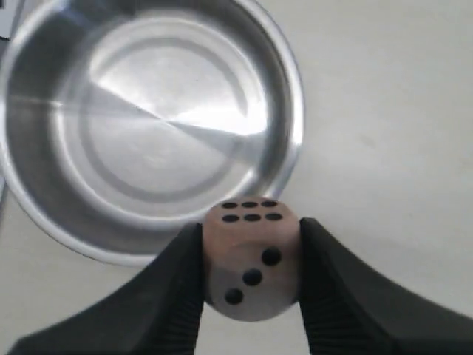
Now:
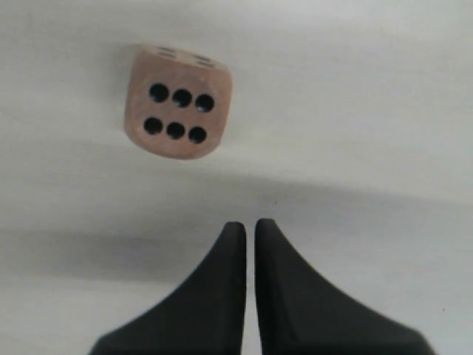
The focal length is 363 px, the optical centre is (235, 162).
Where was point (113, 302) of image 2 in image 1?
out of view
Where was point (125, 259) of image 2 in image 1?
out of view
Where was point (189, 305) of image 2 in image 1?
on the gripper
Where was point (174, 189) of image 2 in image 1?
out of view
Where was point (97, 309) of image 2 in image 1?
out of view
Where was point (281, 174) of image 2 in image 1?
out of view
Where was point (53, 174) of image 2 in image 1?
out of view
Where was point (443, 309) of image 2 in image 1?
out of view
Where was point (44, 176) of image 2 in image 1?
out of view
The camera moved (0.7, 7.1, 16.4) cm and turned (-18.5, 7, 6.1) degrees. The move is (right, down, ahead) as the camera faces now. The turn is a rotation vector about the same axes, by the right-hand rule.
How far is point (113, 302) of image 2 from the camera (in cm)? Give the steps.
Same point in image 1: out of view, so can't triangulate
Estimated depth ≈ 15.7 cm
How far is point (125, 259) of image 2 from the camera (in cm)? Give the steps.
Same point in image 1: out of view, so can't triangulate
Estimated depth ≈ 15.0 cm
